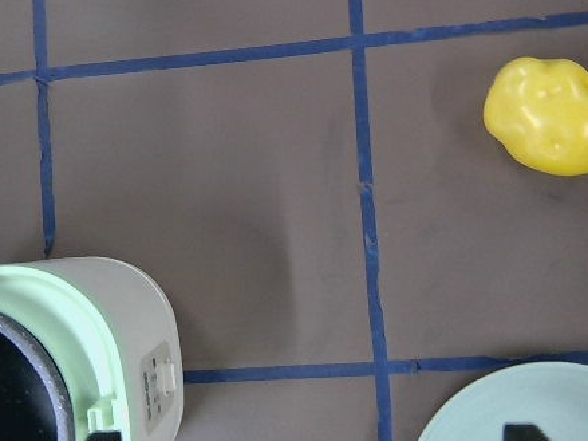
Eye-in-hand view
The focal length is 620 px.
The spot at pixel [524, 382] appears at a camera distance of 44 centimeters.
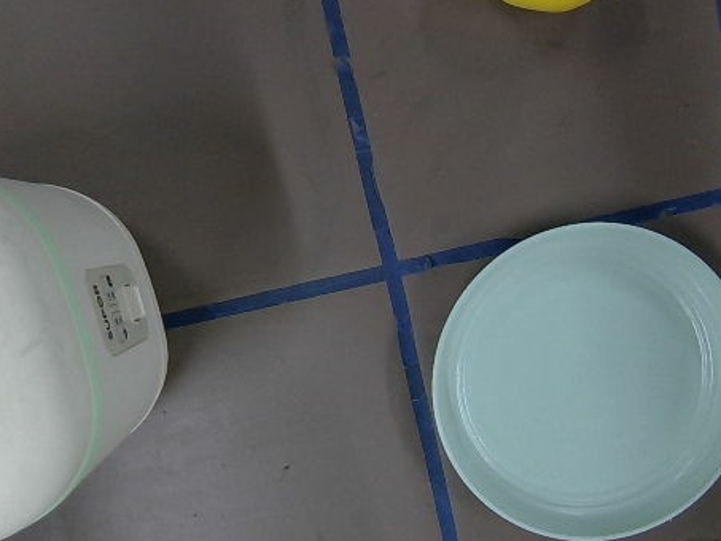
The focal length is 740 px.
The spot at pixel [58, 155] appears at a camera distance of 48 centimeters.
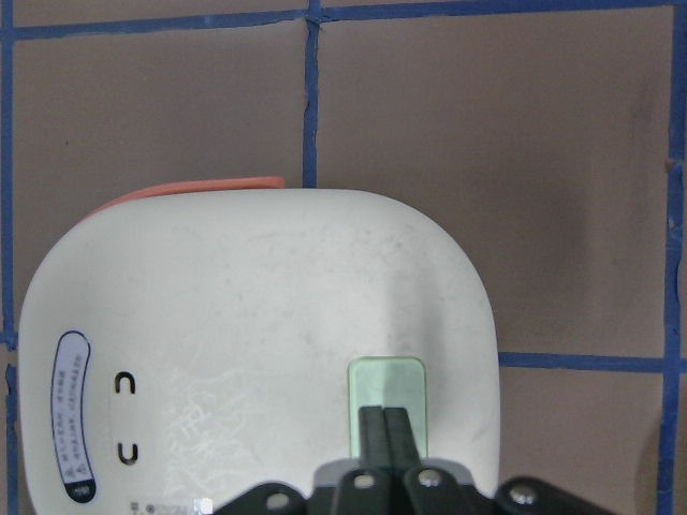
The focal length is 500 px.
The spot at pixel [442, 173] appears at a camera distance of 35 centimeters.
